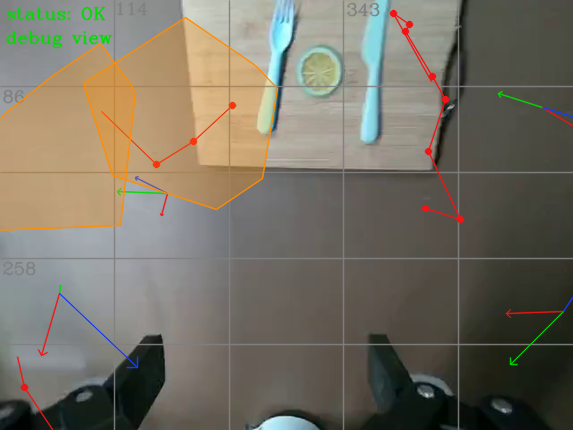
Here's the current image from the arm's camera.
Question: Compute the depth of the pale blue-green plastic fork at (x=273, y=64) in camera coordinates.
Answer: 17.5 inches.

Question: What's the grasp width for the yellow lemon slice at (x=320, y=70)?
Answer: 2.3 inches.

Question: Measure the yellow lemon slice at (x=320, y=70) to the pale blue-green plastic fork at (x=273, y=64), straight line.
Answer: 2.4 inches.

